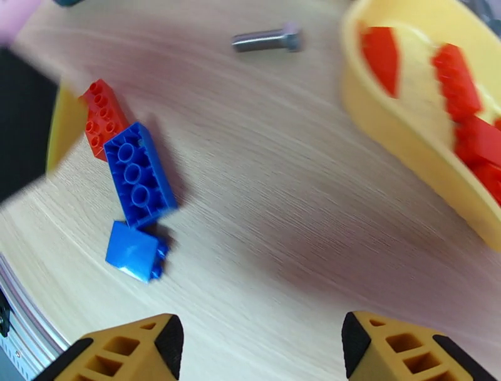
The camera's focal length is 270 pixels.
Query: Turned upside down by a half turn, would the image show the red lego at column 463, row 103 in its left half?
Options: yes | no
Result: yes
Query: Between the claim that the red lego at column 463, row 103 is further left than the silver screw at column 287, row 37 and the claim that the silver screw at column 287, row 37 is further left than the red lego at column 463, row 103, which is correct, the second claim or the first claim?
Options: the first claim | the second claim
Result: the second claim
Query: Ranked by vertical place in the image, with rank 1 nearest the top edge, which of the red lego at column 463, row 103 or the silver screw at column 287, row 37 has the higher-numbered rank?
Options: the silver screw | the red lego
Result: the red lego
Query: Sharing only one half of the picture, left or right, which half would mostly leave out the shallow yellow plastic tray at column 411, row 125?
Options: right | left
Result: left
